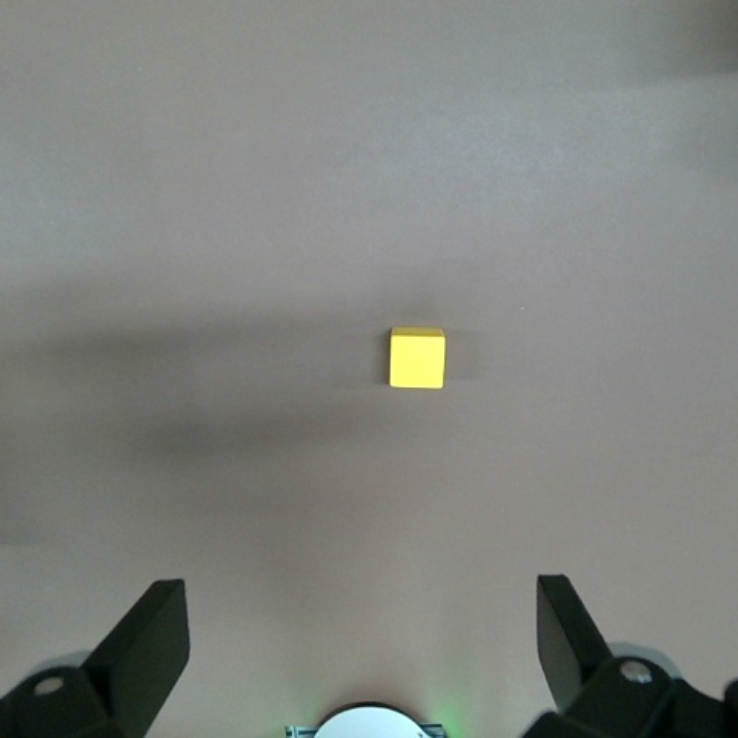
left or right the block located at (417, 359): right
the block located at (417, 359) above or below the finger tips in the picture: above
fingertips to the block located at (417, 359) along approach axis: 38.7 cm
